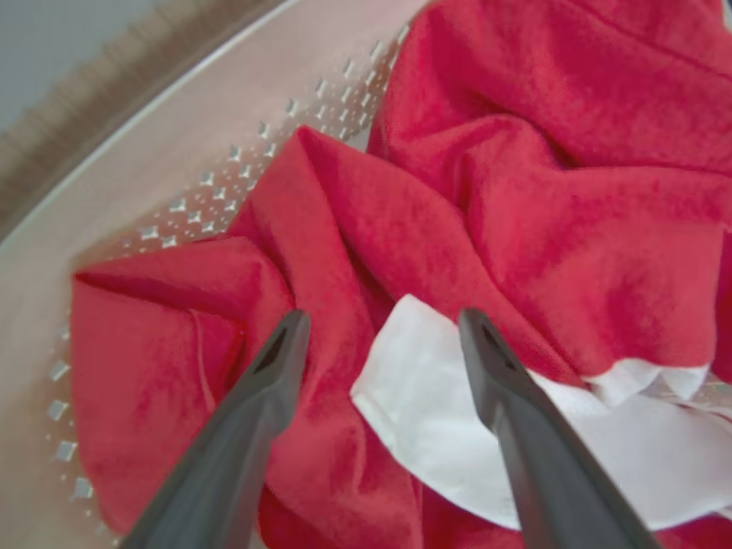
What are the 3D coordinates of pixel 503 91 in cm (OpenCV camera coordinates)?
(4.4, -5.9, 11.9)

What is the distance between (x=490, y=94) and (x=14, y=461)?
0.179m

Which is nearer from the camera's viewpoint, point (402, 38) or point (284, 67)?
point (284, 67)

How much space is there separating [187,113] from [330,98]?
0.173 feet

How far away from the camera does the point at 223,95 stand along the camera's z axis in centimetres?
10.5

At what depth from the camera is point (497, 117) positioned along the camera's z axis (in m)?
0.119

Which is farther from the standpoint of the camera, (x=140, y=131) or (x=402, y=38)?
(x=402, y=38)

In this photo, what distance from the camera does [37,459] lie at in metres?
0.105

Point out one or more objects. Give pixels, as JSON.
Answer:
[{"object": "white panel", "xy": [421, 426]}]

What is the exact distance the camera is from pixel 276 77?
11.2 cm

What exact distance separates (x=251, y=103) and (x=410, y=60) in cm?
5.2

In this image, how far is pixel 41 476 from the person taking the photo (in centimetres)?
10.5

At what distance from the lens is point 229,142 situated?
117mm

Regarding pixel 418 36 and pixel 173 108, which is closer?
pixel 173 108

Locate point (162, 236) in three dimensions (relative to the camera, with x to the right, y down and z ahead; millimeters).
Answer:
(-67, -12, 123)

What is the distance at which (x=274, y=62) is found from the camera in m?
0.108

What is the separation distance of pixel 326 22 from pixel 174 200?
0.231ft

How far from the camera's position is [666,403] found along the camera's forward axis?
10.8 cm
